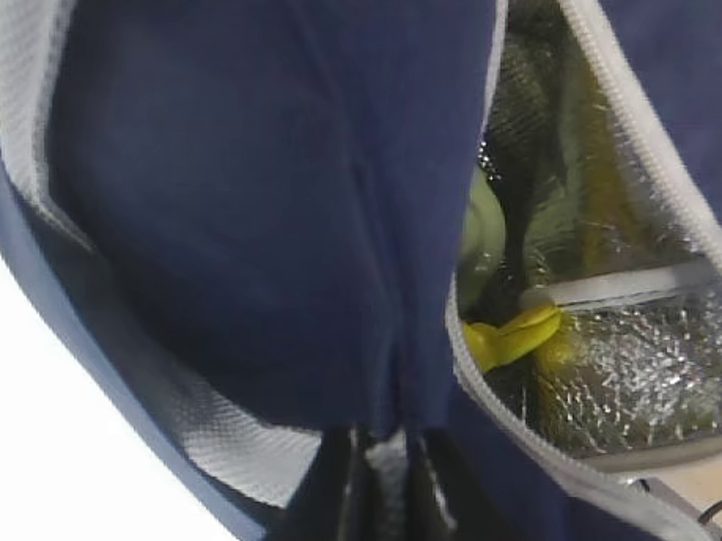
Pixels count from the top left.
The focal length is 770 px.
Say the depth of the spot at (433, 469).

0.098m

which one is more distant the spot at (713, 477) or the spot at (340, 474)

the spot at (713, 477)

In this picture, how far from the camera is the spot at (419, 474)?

0.099m

